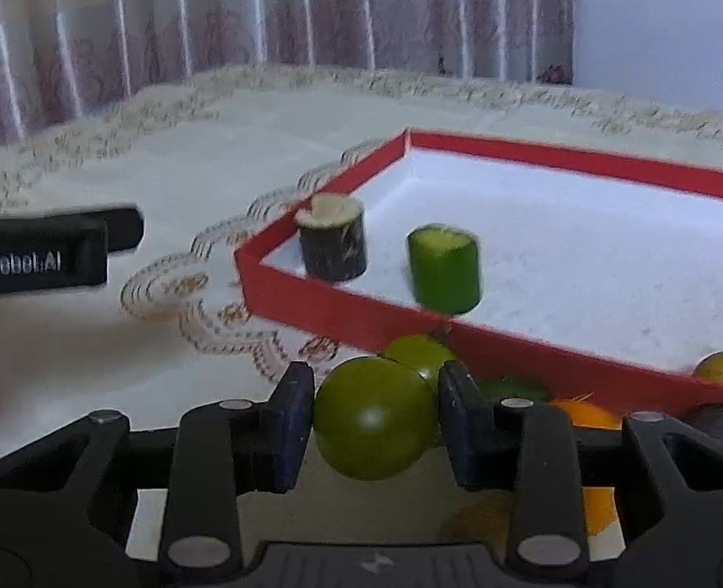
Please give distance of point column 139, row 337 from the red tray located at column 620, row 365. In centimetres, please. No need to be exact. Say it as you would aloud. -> twenty-two centimetres
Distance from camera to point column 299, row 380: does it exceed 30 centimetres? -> nope
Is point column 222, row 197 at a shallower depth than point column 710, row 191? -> nope
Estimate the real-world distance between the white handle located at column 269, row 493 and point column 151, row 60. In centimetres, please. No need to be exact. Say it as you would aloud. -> not found
